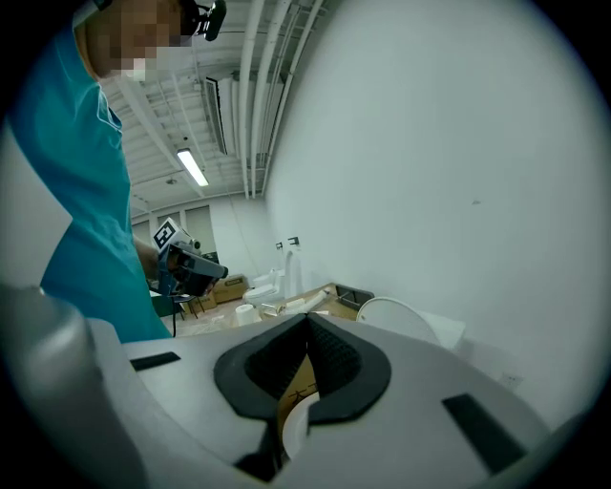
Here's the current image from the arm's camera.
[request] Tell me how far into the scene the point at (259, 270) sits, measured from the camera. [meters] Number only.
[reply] 3.808
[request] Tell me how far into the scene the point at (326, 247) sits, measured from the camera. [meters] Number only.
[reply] 1.176
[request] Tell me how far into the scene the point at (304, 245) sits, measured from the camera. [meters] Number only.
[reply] 1.693
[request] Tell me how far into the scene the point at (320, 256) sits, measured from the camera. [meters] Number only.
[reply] 1.327
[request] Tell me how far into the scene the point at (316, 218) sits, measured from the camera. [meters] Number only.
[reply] 1.252
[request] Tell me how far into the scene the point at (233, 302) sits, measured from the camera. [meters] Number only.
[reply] 3.155
